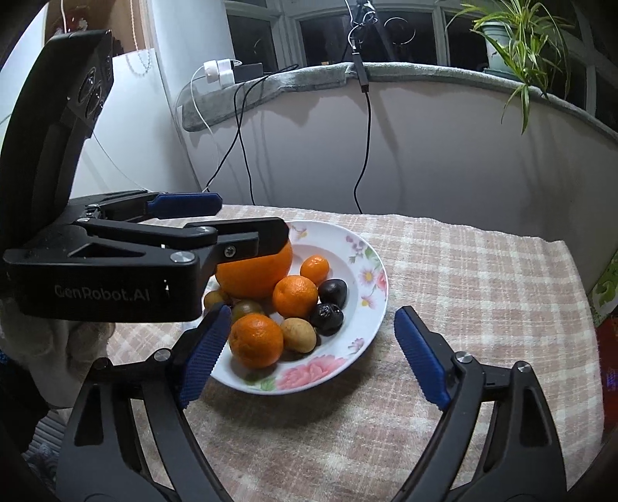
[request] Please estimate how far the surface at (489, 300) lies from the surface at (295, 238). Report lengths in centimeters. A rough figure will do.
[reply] 21 centimeters
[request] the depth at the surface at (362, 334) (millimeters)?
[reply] 151 millimeters
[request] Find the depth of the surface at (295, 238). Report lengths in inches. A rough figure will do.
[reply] 10 inches
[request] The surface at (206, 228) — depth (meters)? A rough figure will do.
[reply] 0.09 meters
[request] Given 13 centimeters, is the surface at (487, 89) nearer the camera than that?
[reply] no
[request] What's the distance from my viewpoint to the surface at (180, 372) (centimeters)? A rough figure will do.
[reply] 6 centimeters
